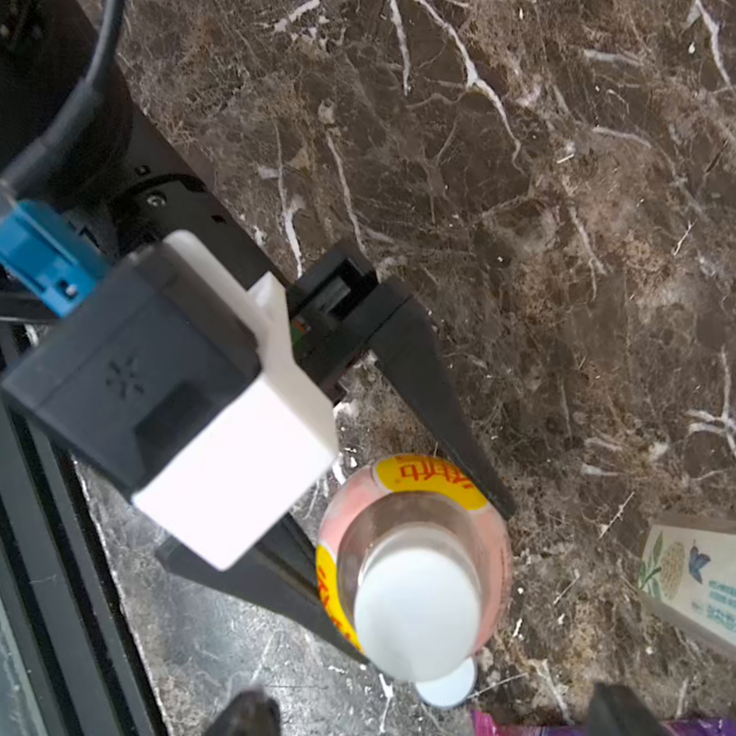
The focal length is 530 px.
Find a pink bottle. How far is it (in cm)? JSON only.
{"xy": [454, 575], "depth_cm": 13.5}
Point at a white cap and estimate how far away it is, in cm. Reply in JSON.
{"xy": [400, 638], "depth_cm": 13.7}
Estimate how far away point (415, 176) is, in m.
0.359
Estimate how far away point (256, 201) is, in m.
0.356
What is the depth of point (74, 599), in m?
0.327
